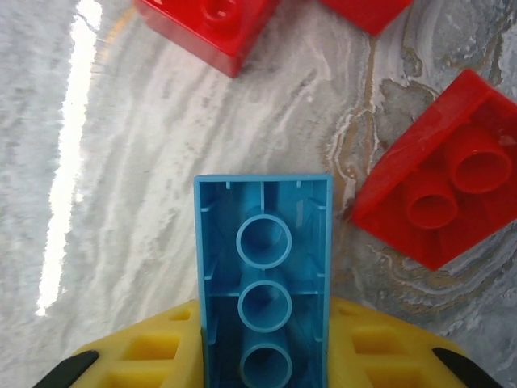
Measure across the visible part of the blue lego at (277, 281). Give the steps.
True size ≈ 3.1 cm
Endpoints: (199, 281), (329, 281)
Size in pixels = 329 − 199 = 130 px
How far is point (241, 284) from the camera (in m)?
0.081
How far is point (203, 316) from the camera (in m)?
0.074
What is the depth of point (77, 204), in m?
0.097
